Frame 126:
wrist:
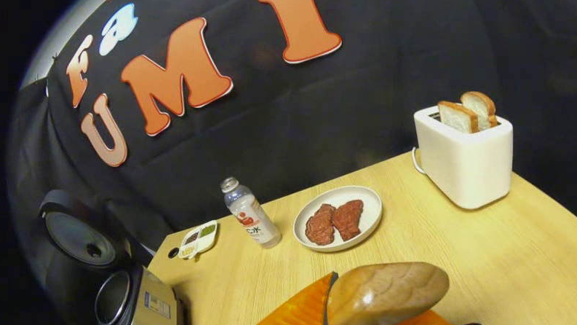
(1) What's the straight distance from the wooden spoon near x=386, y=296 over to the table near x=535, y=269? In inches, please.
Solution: Measured in 3D, the distance from the wooden spoon near x=386, y=296 to the table near x=535, y=269 is 11.9 in.
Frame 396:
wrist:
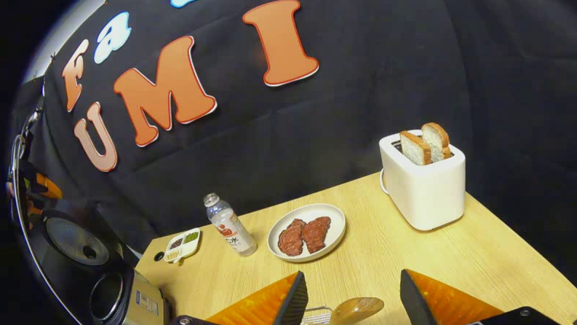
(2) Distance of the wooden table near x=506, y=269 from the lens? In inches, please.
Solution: The depth at the wooden table near x=506, y=269 is 8.0 in.
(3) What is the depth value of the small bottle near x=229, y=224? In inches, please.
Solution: Looking through the camera, the small bottle near x=229, y=224 is about 20.6 in away.
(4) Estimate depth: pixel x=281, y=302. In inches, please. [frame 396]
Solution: Pixel x=281, y=302 sits 4.1 in from the camera.
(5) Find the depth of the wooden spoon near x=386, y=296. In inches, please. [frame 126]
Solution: The camera sees the wooden spoon near x=386, y=296 at a depth of 2.5 in.
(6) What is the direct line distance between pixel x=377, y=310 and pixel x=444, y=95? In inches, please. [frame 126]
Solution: The real-world distance between pixel x=377, y=310 and pixel x=444, y=95 is approximately 27.7 in.
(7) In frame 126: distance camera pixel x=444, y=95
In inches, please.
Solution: Looking through the camera, pixel x=444, y=95 is about 21.6 in away.
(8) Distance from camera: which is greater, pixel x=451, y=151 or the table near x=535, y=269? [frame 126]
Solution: Between the table near x=535, y=269 and pixel x=451, y=151, the one that lies farther from the camera is pixel x=451, y=151.
